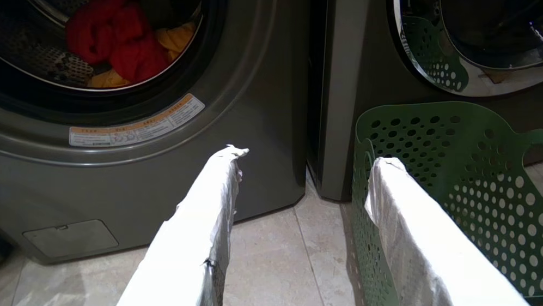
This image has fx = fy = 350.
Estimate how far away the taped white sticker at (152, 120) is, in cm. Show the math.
Physical size: about 23.6 cm
Edge pixels: (70, 144), (204, 106)
Size in pixels = sqrt((204 - 70)^2 + (144 - 106)^2) = 139 px
Distance = focal length * physical size / size in pixels = 350 * 23.6 / 139 = 59.4 cm
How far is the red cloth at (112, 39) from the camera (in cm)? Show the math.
Physical size: about 14.7 cm
Edge pixels: (76, 54), (149, 26)
Size in pixels = sqrt((149 - 76)^2 + (54 - 26)^2) = 78 px
Distance = focal length * physical size / size in pixels = 350 * 14.7 / 78 = 66.0 cm
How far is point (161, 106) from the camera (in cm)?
62.5
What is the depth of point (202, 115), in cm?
63.3
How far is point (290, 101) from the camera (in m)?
0.650
